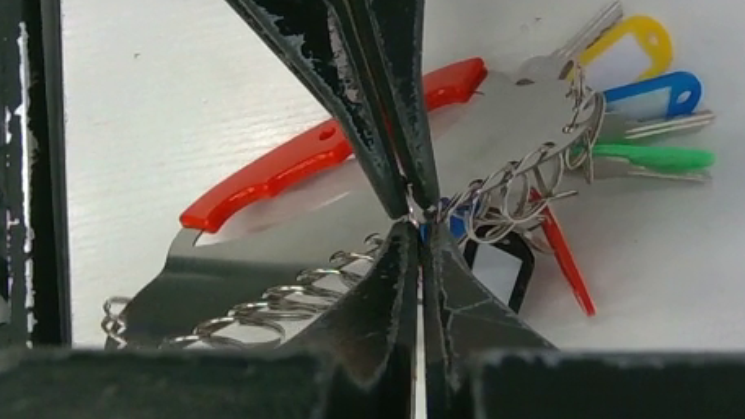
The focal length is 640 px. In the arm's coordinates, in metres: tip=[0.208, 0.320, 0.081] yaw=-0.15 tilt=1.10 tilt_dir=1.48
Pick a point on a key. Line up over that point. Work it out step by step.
Key: at (540, 69)
Spot straight below the gripper: (450, 254)
Offset right in the picture ≈ 0.033 m
Offset up in the picture ≈ 0.062 m
Picture right, in the arm's axes = (cos(yaw), sin(yaw)) = (cos(-0.15), sin(-0.15)) = (0.989, -0.149)
Picture up, in the arm's axes = (-sin(yaw), cos(yaw)) = (0.149, 0.989)
Move = offset right × picture right + offset up × picture up = 0.033 × (0.989, -0.149) + 0.062 × (0.149, 0.989) = (0.042, 0.056) m
Target = tip + move = (0.208, 0.320) + (0.042, 0.056) = (0.250, 0.376) m
Length of the move = √(0.042² + 0.056²) = 0.070 m
Lined up before the move (within 0.02 m)? 0.070 ≥ 0.02, so no
